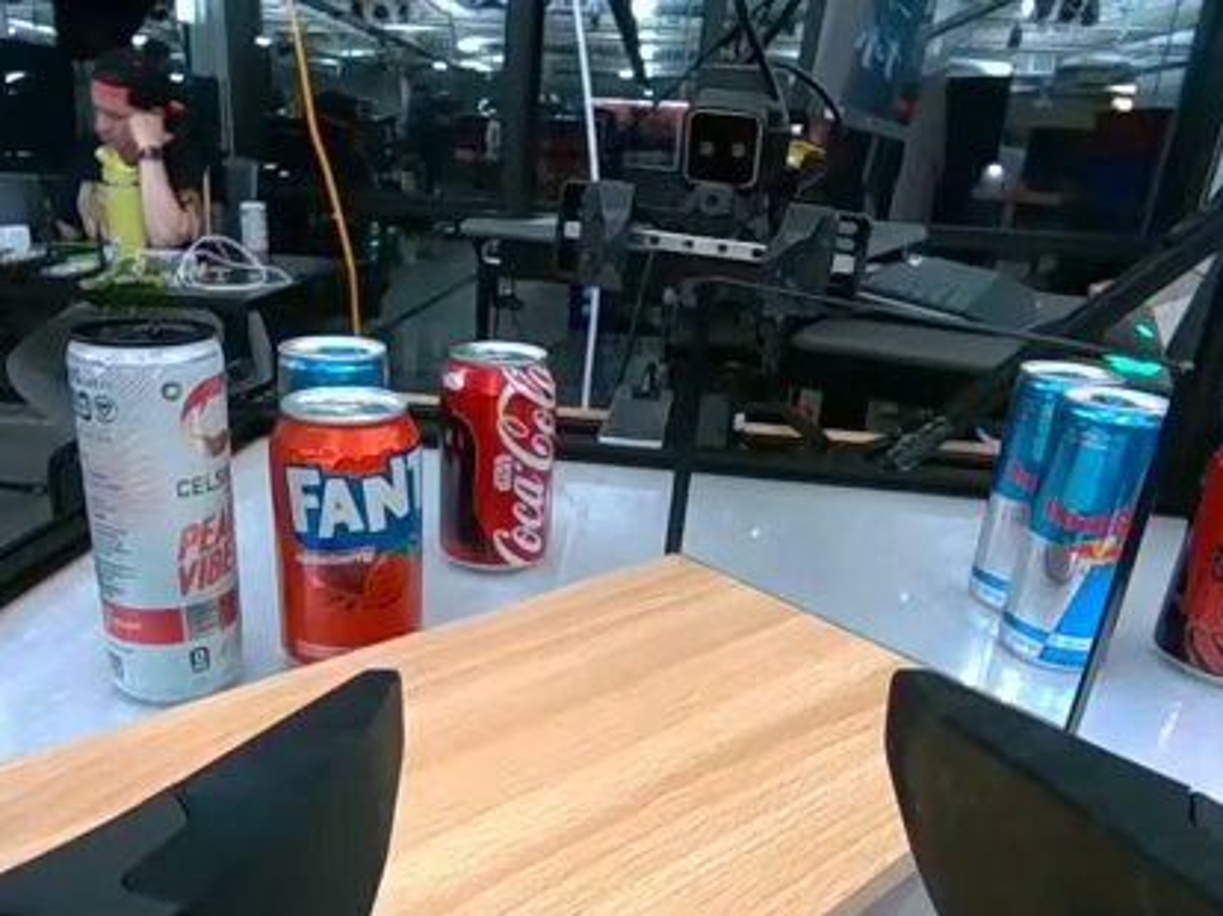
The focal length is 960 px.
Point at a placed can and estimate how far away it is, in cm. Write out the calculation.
Pixel: (146, 359)
Edge pixels: (91, 515), (232, 501)
Apparent size = sqrt((232 - 91)^2 + (515 - 501)^2) = 142 px
Physical size: about 5.4 cm
Depth = focal length * physical size / apparent size = 960 * 5.4 / 142 = 36.5 cm
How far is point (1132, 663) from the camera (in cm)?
49.7
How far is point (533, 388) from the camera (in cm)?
52.2
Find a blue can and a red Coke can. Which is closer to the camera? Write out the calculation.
Blue can: at (1106, 438), depth: about 44.4 cm
Red Coke can: at (494, 388), depth: about 51.3 cm
Depths: 44.4 < 51.3
Answer: blue can
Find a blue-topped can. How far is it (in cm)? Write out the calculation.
Pixel: (323, 359)
Edge pixels: (279, 366), (385, 366)
Apparent size = 385 - 279 = 106 px
Physical size: about 5.0 cm
Depth = focal length * physical size / apparent size = 960 * 5.0 / 106 = 45.3 cm
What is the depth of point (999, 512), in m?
0.538
